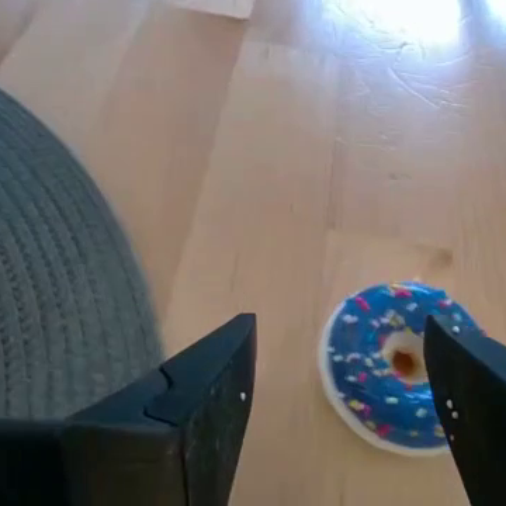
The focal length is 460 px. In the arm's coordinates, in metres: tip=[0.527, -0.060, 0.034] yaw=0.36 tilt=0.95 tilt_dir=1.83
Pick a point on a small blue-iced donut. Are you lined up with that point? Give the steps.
Small blue-iced donut: at (394, 368)
Spot straight below the gripper: (322, 361)
Gap right in the image ≈ 0.020 m
Gap up in the image ≈ -0.002 m
Image right, in the arm's axes = (cos(yaw), sin(yaw)) = (cos(0.36), sin(0.36)) = (0.936, 0.352)
Image up, in the arm's axes = (-sin(yaw), cos(yaw)) = (-0.352, 0.936)
Move = gap right × image right + gap up × image up = 0.020 × (0.936, 0.352) + (-0.002) × (-0.352, 0.936) = (0.019, 0.005) m
Goal = tip + move = (0.527, -0.060) + (0.019, 0.005) = (0.546, -0.055) m
Length of the move = √(0.019² + 0.005²) = 0.01965 m
Lined up (within 0.02 m)? 0.01965 < 0.02, so yes
